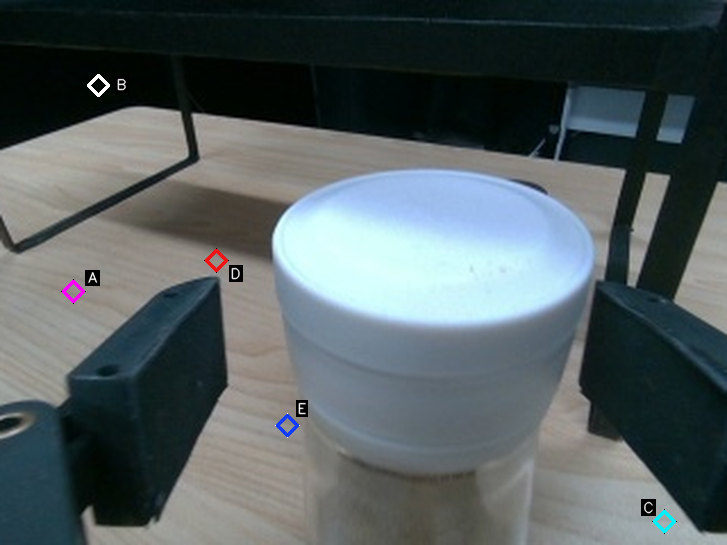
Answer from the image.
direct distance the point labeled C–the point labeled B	131.4cm
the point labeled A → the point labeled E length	14.6cm
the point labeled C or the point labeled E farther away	the point labeled E
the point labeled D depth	27.1cm
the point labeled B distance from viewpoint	113.3cm
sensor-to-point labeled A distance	24.8cm
